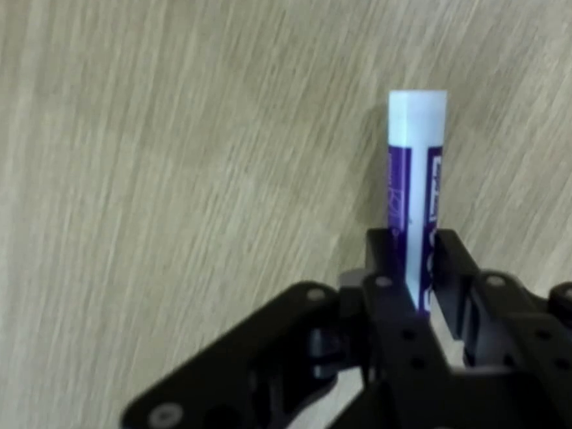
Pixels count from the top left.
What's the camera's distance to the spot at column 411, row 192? 150 mm.
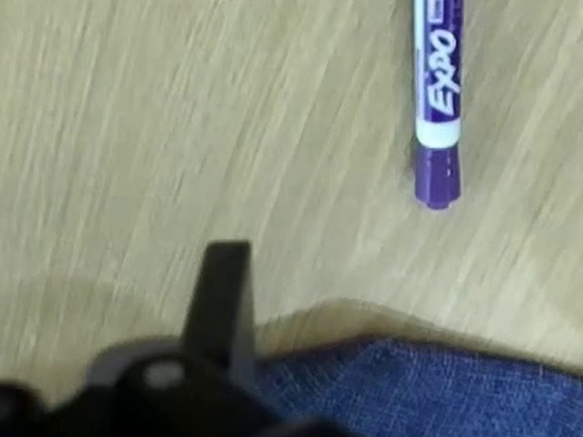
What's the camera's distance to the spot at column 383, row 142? 384 mm.
